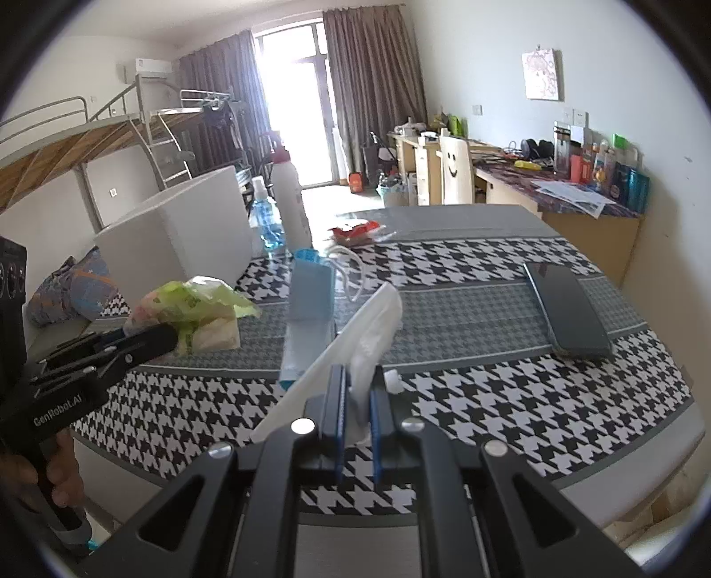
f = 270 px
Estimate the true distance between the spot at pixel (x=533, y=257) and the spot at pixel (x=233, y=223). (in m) 0.444 m.
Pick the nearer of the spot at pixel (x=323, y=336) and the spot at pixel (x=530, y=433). The spot at pixel (x=530, y=433).
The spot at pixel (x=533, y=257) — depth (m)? 0.340 m.
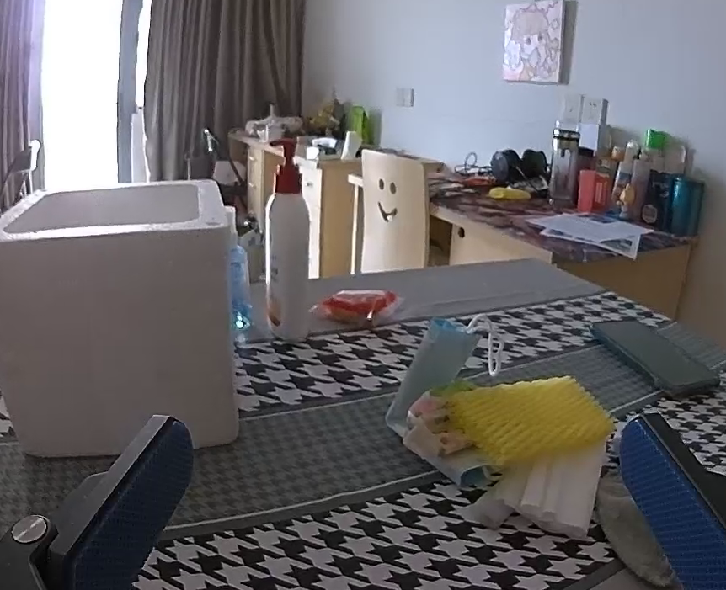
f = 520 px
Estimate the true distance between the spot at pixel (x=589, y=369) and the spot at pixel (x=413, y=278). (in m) 0.302 m.
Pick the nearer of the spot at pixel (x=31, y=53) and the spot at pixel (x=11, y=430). The spot at pixel (x=11, y=430).
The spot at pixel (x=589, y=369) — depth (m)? 0.485 m.
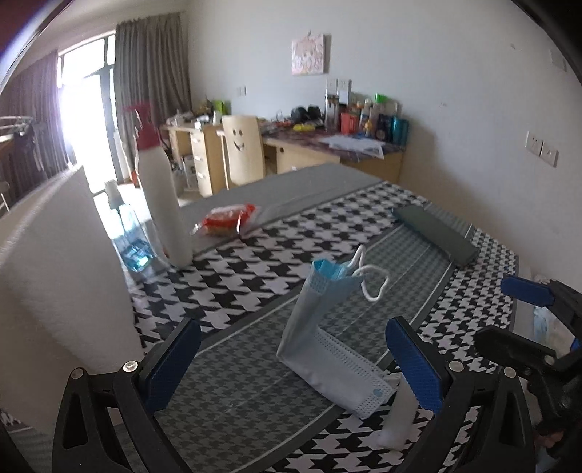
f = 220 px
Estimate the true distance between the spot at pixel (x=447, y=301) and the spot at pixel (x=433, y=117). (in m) 1.018 m.
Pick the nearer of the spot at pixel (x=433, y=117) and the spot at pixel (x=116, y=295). The spot at pixel (x=116, y=295).
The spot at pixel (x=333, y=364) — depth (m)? 0.160 m.
